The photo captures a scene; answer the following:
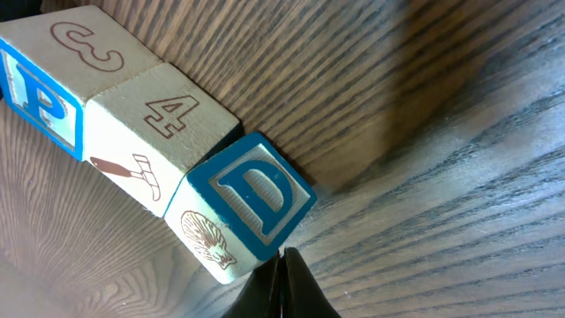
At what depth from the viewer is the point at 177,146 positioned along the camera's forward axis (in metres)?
0.076

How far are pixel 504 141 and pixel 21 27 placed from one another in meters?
0.123

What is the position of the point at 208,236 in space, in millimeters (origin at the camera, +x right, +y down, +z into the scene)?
(-20, 22, 79)

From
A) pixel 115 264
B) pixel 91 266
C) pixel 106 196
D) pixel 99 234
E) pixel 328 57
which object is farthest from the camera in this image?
pixel 91 266

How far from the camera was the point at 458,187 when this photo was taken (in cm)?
7.5

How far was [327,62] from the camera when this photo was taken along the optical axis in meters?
0.071

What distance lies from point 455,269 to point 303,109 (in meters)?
0.071

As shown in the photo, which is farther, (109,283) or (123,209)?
(109,283)

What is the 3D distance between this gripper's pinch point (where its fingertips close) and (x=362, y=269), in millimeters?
37

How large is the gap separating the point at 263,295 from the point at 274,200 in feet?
0.087

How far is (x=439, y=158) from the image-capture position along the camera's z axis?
0.238 feet

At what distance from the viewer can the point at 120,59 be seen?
84mm

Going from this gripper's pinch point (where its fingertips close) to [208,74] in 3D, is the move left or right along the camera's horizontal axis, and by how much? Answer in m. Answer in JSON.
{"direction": "left", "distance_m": 0.022}

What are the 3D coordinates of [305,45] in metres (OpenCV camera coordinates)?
(0.006, -0.028, 0.071)

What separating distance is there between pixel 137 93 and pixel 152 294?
0.240 meters

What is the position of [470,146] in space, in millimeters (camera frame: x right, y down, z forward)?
(45, -3, 68)

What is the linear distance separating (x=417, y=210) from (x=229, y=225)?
0.180ft

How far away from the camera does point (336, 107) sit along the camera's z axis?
0.251 feet

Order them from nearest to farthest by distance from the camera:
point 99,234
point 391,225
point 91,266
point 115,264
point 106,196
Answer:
point 391,225 < point 106,196 < point 99,234 < point 115,264 < point 91,266

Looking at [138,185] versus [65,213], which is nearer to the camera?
[138,185]

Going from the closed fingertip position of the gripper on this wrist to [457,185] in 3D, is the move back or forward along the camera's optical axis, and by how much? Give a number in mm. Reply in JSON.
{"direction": "back", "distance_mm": 20}

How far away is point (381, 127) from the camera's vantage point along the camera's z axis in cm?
7.4

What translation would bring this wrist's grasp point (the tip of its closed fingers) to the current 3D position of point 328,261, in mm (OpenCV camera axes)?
(20, 8, 23)

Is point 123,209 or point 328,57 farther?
point 123,209

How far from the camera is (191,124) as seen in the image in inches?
3.22

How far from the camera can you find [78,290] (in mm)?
412

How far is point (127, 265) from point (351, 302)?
0.196 m
